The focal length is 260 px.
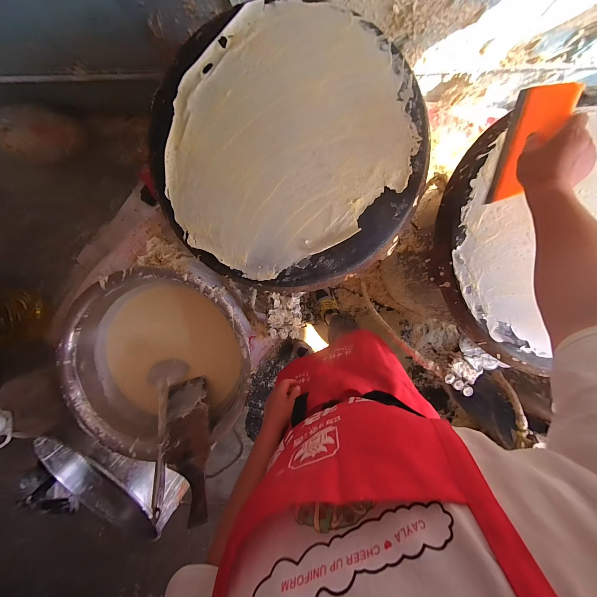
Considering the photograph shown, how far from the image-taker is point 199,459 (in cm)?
60.6

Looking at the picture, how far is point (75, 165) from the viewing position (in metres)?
1.35

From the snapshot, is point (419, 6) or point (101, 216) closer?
point (419, 6)

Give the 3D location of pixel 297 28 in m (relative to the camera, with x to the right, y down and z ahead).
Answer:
(-0.002, -0.586, 0.554)

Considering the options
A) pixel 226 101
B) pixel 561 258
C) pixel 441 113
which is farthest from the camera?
pixel 441 113

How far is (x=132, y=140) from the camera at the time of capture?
136.0 centimetres

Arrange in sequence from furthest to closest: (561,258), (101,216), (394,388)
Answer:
1. (101,216)
2. (394,388)
3. (561,258)

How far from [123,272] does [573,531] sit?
0.75 meters

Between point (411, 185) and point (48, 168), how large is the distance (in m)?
1.77

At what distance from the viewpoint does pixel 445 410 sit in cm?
141.2

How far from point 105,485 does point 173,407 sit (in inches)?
29.58

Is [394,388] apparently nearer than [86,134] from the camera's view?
Yes

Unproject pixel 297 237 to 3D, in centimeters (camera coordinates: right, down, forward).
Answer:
(-0.2, -13.8, 58.3)

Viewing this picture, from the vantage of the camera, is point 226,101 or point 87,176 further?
point 87,176

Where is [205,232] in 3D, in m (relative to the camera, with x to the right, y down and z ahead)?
(-0.218, -0.154, 0.598)

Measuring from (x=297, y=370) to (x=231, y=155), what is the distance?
60.5cm

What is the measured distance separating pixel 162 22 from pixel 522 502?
1.32 m

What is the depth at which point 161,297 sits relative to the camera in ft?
2.31

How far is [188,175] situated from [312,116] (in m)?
0.30

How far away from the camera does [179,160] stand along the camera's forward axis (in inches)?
22.81

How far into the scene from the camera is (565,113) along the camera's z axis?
38.9 centimetres

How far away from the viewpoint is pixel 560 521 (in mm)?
156

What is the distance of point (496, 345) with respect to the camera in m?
0.61
